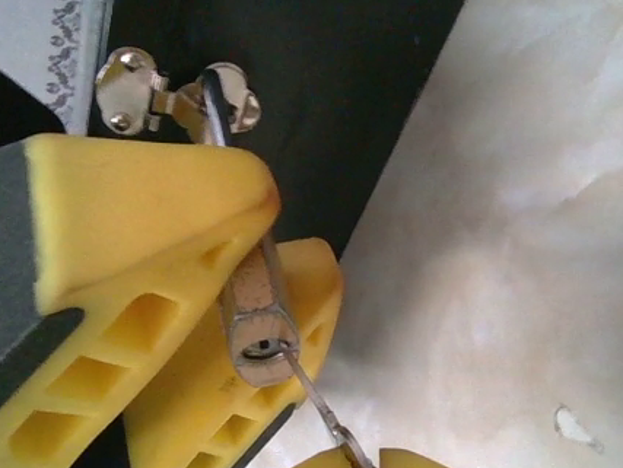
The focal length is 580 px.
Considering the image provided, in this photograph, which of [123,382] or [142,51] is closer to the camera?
[123,382]

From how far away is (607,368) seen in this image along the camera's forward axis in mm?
101

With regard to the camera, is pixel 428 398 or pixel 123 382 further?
pixel 428 398

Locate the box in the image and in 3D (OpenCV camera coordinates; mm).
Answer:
(329,26), at (4, -51, 143)

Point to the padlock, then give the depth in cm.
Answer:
(256, 325), 9.6 cm

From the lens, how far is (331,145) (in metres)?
0.17

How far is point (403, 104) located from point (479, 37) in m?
0.03

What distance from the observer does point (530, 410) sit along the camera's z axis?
117 mm

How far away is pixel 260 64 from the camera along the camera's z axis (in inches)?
5.64

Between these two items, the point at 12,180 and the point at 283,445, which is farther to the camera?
the point at 283,445

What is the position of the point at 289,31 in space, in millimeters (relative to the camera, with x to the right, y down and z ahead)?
(-5, -48, 140)

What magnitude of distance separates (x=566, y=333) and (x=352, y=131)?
3.36 inches

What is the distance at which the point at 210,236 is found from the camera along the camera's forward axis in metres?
0.09

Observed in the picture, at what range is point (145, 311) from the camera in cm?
9.5

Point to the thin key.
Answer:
(329,419)

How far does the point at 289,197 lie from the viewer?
17.7 cm

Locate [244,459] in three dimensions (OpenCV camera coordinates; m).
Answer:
(-0.015, 0.052, 0.130)

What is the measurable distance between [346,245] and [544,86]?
93 mm

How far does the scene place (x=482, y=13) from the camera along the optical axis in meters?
0.15

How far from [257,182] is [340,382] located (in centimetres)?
11.5

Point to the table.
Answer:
[620,201]
